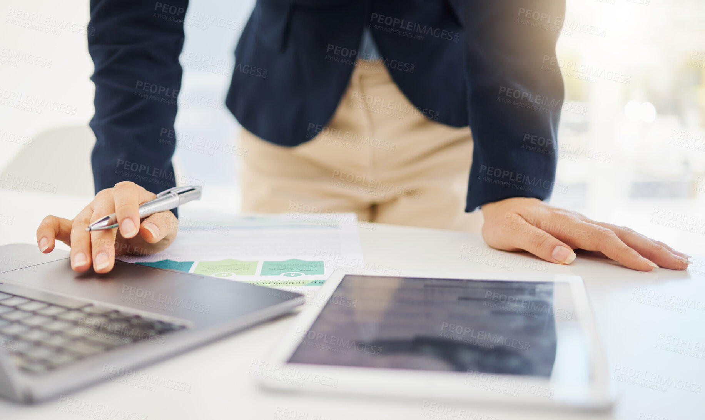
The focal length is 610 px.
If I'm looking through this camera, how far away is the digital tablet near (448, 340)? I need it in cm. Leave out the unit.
36.0
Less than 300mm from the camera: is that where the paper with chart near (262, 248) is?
no
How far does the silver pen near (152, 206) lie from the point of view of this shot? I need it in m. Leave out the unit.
0.550
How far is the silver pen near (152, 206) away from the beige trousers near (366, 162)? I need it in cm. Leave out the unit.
32.0
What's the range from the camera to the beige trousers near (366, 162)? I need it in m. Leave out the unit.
0.793
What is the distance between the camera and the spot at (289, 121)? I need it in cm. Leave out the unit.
79.0
